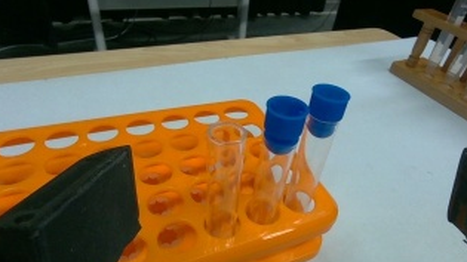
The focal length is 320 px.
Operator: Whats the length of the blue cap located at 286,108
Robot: 0.9 inches
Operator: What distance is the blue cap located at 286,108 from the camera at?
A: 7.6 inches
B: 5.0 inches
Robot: B: 5.0 inches
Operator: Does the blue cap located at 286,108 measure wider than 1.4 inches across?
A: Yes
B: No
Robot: B: No
